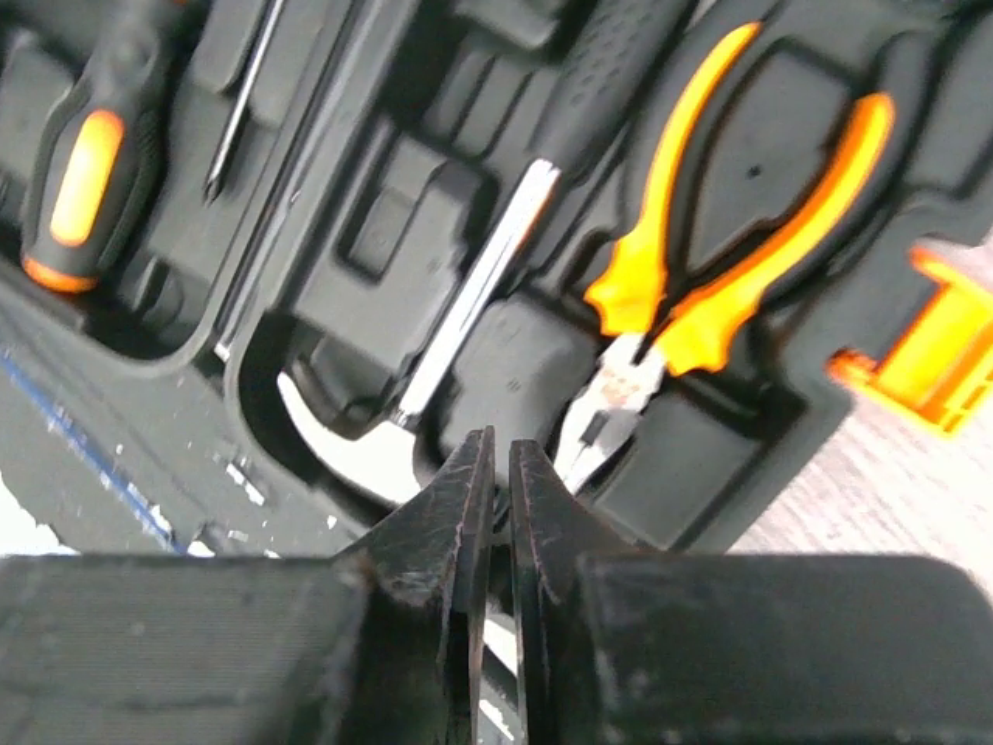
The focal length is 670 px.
Would pulling the orange latch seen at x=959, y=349 to the left bring it closer to the centre of the photo? Yes.
Which vertical edge of the frame is not the closest one to the orange latch, right or left? Left.
